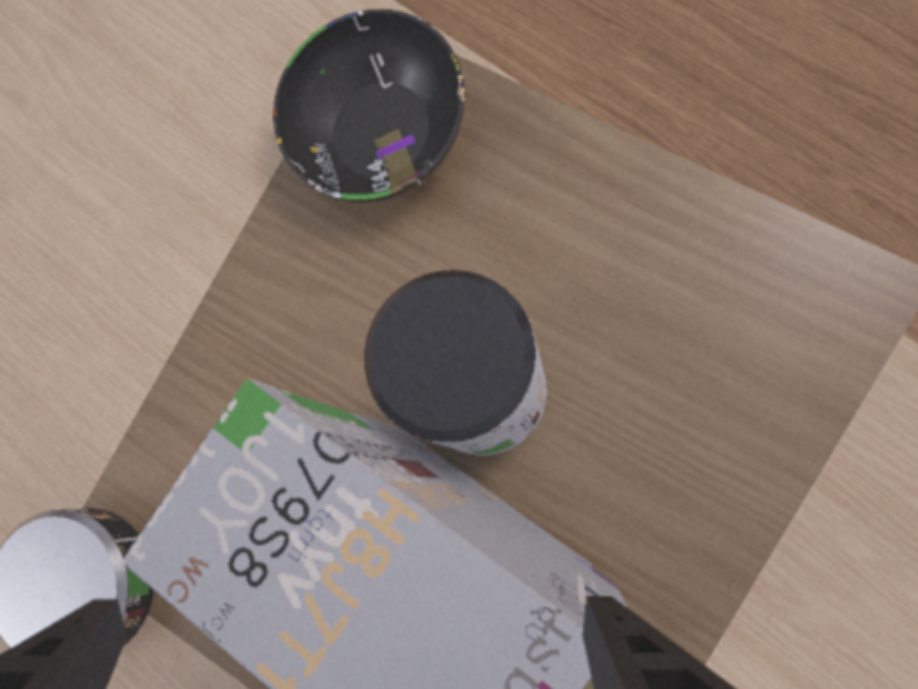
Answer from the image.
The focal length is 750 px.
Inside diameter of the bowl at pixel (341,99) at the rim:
99 mm
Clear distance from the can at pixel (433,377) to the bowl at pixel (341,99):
76 mm
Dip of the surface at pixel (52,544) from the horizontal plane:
0 deg
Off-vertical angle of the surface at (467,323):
90 deg
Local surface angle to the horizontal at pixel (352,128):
0 deg
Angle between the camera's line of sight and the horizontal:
76 deg
